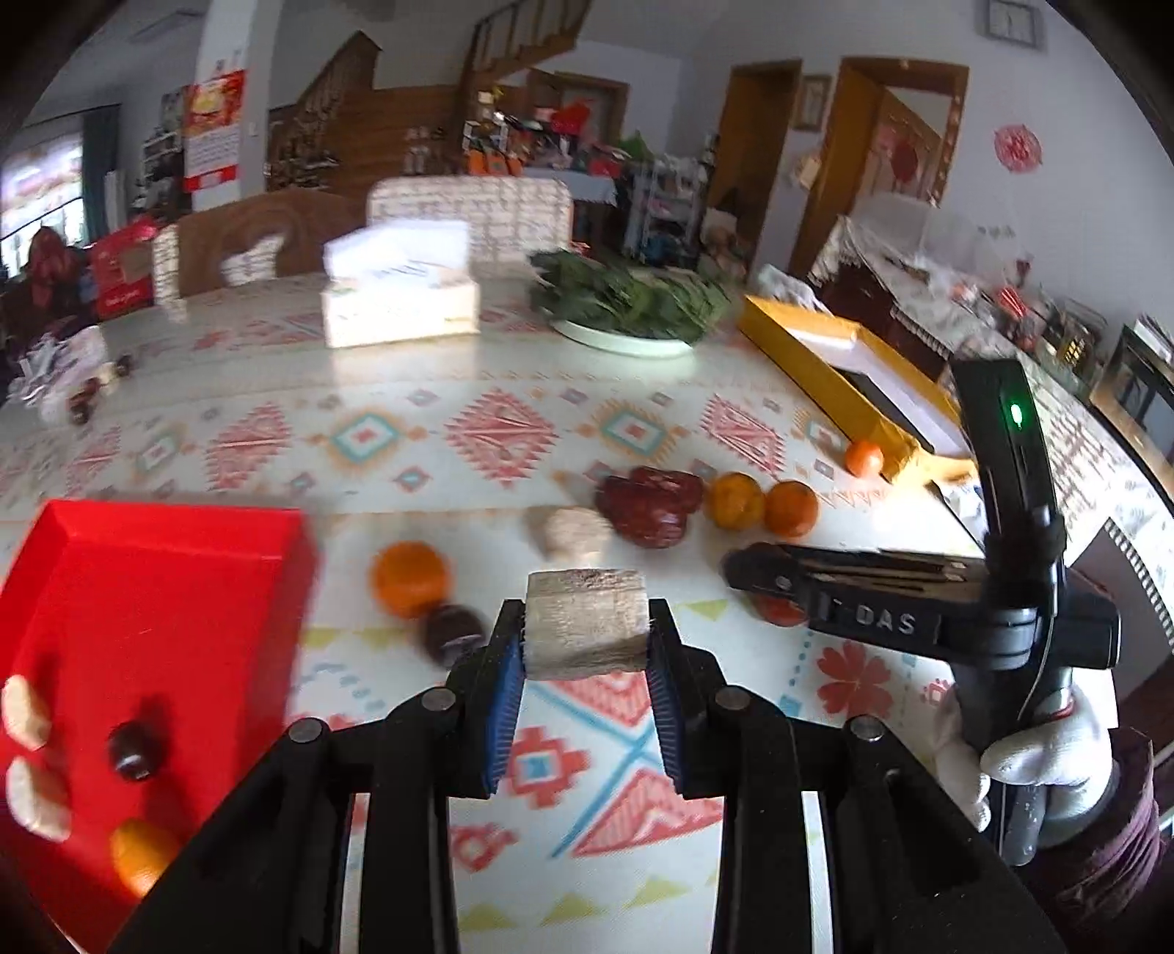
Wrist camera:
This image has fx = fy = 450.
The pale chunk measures 3.1 cm across.
